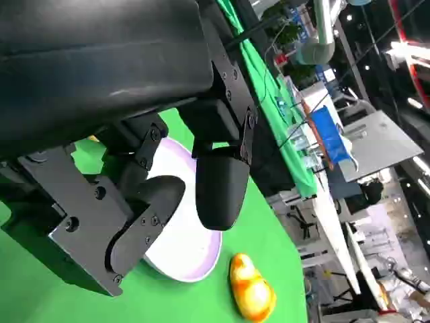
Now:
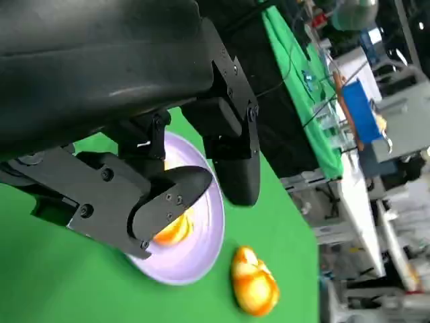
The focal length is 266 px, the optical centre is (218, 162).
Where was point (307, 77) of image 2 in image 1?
[280, 103]
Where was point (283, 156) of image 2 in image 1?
[260, 176]
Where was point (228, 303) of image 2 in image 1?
[229, 307]
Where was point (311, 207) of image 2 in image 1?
hidden
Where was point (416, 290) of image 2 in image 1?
[389, 309]
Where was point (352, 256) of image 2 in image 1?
[325, 280]
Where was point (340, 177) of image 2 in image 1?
[314, 196]
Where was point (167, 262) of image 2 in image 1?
[172, 262]
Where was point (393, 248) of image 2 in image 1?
[364, 269]
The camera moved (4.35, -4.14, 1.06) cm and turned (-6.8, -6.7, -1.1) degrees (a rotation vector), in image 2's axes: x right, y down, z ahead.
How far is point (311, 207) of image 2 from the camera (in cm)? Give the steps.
Same point in image 1: hidden, so can't triangulate
Depth ≈ 288.4 cm
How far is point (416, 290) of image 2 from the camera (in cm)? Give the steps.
Same point in image 1: (389, 309)
Lens distortion: small
Corrected for the turn = (389, 309) rotated by (6.8, 6.7, 1.1) degrees = (422, 284)
Shift in x = 422 - 416 = 6 px, too small to triangulate
Depth ≈ 230.0 cm
